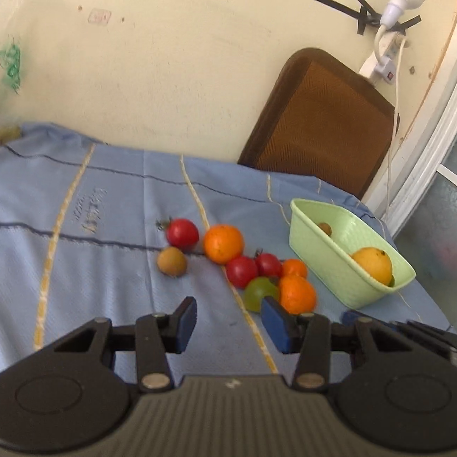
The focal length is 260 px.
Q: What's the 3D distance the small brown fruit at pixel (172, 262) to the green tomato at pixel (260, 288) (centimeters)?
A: 7.2 cm
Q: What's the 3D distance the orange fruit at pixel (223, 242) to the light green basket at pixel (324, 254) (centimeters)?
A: 12.1 cm
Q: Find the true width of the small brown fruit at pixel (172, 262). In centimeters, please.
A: 2.5 cm
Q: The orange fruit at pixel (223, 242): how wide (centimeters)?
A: 3.8 cm
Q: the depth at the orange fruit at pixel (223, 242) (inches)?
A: 9.1 in
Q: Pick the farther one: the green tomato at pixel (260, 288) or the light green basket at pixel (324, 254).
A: The light green basket
